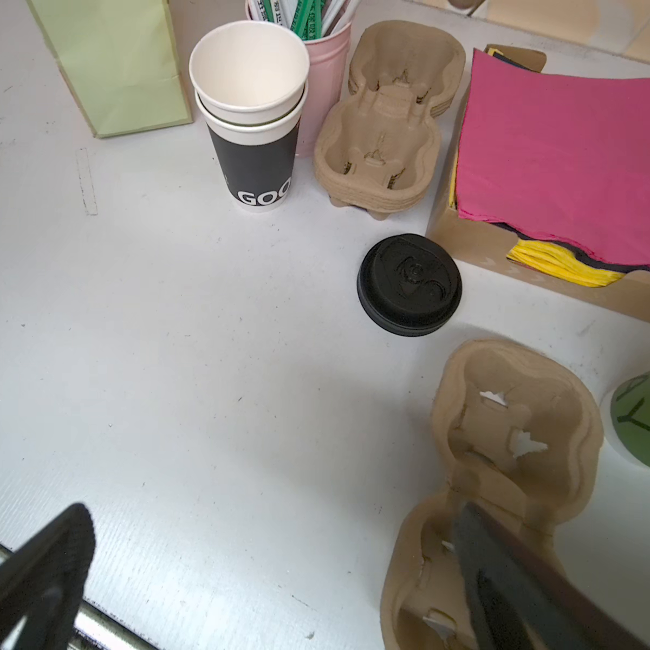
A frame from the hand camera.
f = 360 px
[request] How far across, left or right, is the black lid near (x=408, y=283) from the jaws?
(A) left by 117 mm (B) right by 117 mm
[reply] (B)
[request] Give the depth of the black lid near (x=408, y=283) relative to the camera.
(A) 196 mm (B) 309 mm (C) 486 mm
[reply] (B)
[request] From the gripper's perspective, how far above or below its aim is the brown cup carrier near (x=378, y=141)?
(A) up by 71 mm (B) down by 71 mm
[reply] (A)
[request] Is the brown cup carrier near (x=378, y=141) to the gripper's left or to its right?
(A) left (B) right
[reply] (B)
[request] Along the approach axis only, how far from the fingertips to the brown cup carrier near (x=378, y=141)?
(A) 702 mm (B) 326 mm
[reply] (B)
